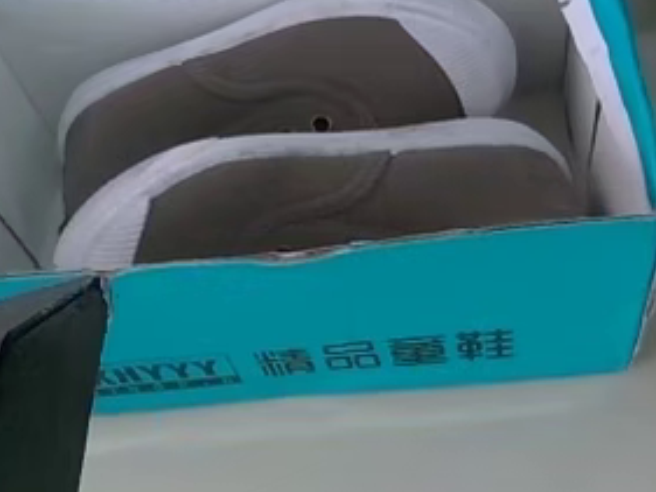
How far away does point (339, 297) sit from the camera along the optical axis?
0.23 metres

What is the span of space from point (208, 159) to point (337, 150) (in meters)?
0.04

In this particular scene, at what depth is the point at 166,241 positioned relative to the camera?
26.4 cm

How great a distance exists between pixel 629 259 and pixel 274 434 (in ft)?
0.39

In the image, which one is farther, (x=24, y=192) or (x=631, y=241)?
(x=24, y=192)

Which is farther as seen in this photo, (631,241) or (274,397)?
(274,397)

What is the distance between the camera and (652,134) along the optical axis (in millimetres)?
217

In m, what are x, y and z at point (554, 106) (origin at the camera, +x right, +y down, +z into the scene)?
(0.080, -0.050, 0.327)

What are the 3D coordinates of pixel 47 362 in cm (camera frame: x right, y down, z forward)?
(-2.6, 1.1, 8.5)

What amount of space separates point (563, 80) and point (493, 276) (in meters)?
0.13

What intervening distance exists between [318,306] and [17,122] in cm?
15.9

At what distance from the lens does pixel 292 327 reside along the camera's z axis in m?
0.25

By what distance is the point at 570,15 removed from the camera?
0.870 ft

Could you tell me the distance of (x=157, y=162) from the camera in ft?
0.87

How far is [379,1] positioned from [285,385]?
0.400 feet

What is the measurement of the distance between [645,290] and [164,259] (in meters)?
0.13

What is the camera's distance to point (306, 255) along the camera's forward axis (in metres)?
0.22

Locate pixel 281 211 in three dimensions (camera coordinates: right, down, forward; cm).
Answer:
(-1.3, -1.0, 26.4)

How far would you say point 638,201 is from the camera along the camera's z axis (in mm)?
225

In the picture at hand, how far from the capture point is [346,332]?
0.813ft

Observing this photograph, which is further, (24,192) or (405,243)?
(24,192)
